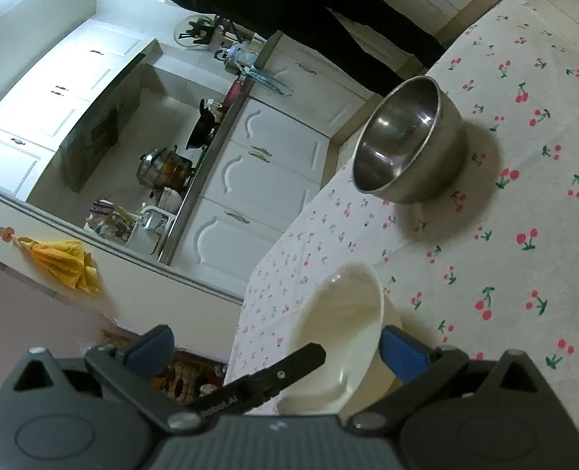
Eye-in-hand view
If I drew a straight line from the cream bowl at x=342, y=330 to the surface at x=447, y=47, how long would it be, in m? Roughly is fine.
1.33 metres.
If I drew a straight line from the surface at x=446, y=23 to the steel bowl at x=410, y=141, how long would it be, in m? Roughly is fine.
1.29 metres.
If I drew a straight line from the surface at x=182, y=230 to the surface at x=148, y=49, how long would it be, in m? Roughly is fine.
1.36 metres.
